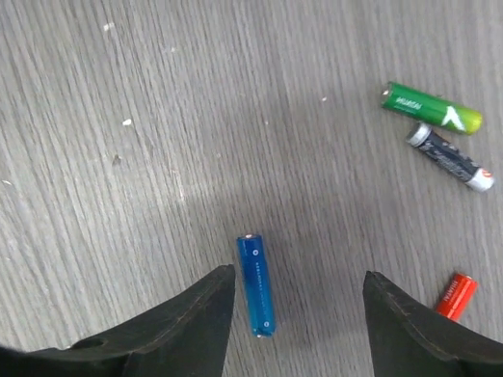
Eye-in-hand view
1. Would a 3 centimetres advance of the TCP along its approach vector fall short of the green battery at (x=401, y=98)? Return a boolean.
True
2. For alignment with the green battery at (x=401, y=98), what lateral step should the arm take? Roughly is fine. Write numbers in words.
Four centimetres right.
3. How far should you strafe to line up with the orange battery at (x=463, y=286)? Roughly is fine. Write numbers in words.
Seven centimetres right.
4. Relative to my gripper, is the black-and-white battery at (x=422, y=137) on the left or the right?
Right.
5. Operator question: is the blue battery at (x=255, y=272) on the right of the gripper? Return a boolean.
False
